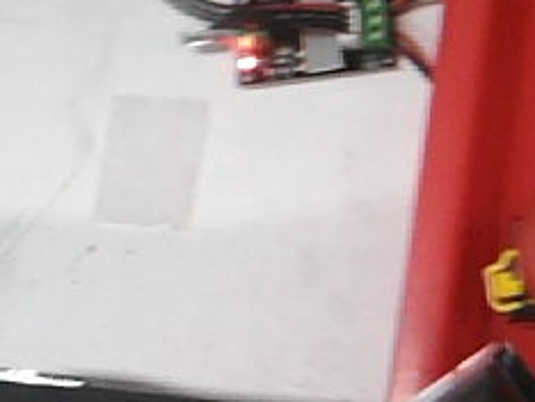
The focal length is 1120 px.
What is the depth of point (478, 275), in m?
0.31
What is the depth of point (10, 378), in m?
0.29
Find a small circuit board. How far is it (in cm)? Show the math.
Location: (286, 51)
Opposite edges: (230, 35), (389, 14)
Size in pixels = √((389 − 230)² + (35 − 14)²) = 160 px
Actual size ≈ 5.0 cm
Depth = focal length × actual size ÷ size in pixels = 1120 × 5.0 ÷ 160 = 35.0 cm
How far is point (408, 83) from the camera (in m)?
0.34
